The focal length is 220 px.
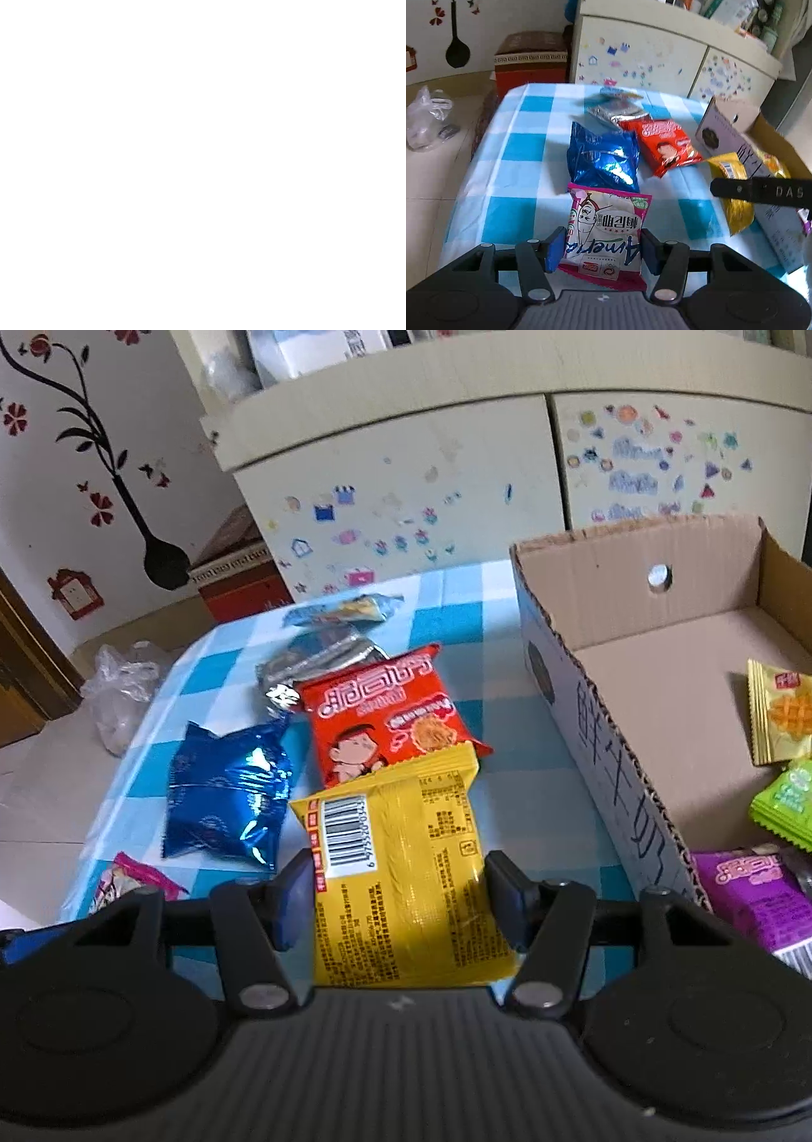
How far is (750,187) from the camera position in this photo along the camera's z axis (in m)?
0.126

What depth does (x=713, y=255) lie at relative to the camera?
0.081 m

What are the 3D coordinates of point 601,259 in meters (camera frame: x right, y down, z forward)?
(-0.005, 0.058, 0.123)

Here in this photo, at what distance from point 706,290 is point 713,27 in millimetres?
469

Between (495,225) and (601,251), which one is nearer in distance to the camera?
(601,251)

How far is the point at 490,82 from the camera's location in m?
0.800

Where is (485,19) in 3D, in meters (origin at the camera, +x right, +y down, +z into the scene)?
(-0.472, -0.586, 0.592)

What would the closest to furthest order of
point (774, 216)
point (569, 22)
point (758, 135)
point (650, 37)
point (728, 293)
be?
point (728, 293) < point (774, 216) < point (650, 37) < point (758, 135) < point (569, 22)

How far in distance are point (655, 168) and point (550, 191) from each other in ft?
0.422

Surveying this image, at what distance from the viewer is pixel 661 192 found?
25.4cm

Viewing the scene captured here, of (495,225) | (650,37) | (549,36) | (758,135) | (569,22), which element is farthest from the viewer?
(569,22)

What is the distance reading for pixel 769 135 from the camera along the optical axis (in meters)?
0.368

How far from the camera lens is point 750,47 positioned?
367 millimetres

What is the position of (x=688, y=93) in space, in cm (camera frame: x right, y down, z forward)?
(18.5, -16.9, 46.0)

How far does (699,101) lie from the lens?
0.475 metres

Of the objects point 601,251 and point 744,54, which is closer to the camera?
point 601,251

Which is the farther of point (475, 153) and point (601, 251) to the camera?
point (475, 153)

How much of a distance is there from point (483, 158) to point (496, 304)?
24.3 centimetres

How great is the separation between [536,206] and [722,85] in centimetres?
48.6

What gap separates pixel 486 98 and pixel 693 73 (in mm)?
787

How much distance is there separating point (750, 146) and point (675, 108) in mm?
198

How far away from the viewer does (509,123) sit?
0.299 metres

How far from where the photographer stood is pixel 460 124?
0.674 meters
